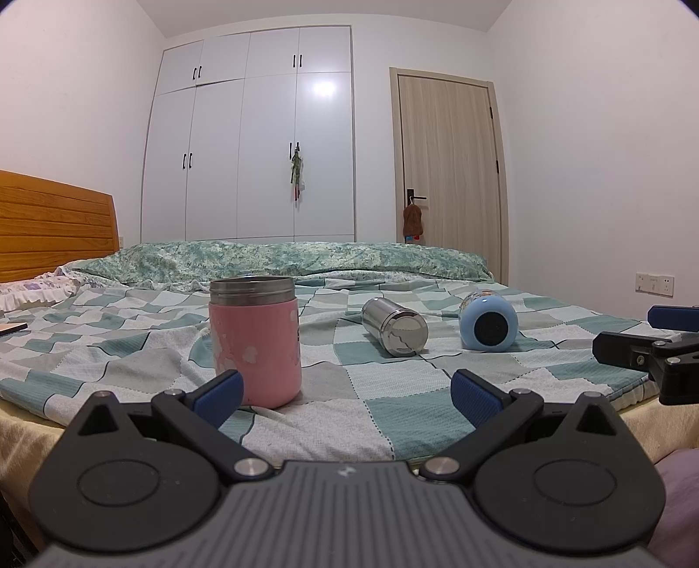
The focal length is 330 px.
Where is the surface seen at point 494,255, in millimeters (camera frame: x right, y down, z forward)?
(1159, -290, 2396)

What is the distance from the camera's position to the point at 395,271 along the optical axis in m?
1.133

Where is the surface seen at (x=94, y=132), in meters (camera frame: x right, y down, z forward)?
(-1.676, -1.053, 1.460)

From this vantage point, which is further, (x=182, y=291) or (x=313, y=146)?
(x=313, y=146)

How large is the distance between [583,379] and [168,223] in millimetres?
2666

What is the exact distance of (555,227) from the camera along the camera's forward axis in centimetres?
182.9

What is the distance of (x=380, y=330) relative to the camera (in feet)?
1.357

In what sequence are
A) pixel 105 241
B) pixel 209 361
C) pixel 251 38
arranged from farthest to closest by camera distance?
1. pixel 251 38
2. pixel 105 241
3. pixel 209 361

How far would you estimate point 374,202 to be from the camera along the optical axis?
2.313m

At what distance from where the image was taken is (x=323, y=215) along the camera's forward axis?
7.559 ft

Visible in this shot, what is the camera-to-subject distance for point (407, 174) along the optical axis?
2302 millimetres

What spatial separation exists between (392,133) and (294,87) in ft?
2.823

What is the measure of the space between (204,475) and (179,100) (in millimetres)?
2998

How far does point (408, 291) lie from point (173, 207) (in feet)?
6.814

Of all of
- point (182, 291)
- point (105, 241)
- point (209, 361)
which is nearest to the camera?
point (209, 361)

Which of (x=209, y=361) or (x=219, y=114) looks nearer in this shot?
(x=209, y=361)

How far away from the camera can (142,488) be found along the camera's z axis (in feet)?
0.147

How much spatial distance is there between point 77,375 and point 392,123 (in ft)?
8.209

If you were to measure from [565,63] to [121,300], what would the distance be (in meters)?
2.590

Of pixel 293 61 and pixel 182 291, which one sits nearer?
pixel 182 291

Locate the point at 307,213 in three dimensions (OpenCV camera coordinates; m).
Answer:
(-0.296, -0.569, 2.297)

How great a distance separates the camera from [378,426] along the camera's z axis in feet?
0.748

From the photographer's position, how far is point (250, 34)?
2.092m
